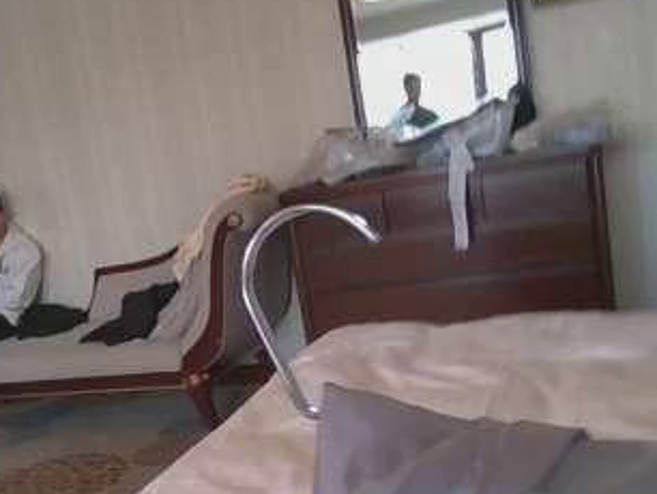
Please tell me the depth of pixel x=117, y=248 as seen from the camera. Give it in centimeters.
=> Somewhere near 418.1 cm.
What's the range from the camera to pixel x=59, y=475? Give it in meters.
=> The depth is 3.054 m.
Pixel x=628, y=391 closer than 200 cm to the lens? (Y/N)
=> Y
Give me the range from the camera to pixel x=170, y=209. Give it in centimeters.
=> About 405.3 cm from the camera.
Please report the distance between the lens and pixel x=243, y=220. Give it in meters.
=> 3.123 m, roughly.
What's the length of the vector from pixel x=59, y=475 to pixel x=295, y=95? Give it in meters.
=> Best guess: 1.890 m.
